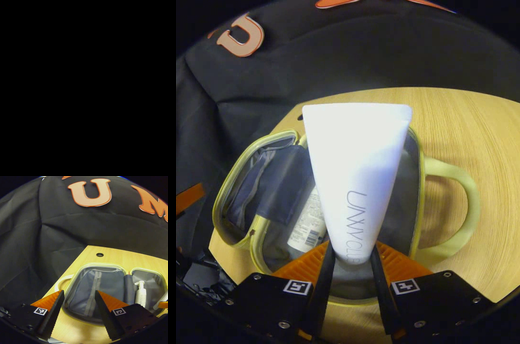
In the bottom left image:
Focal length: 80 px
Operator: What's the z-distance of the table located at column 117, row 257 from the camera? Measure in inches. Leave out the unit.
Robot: 16.6
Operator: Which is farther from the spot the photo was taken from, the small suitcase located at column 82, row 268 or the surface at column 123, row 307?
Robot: small suitcase located at column 82, row 268
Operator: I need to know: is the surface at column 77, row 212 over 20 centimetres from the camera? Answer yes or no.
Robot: yes
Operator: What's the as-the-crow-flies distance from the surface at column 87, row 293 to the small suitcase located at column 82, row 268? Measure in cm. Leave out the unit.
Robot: 9.9
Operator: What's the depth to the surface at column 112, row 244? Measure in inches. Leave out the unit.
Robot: 20.5
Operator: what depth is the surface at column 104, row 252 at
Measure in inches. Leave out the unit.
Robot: 18.9
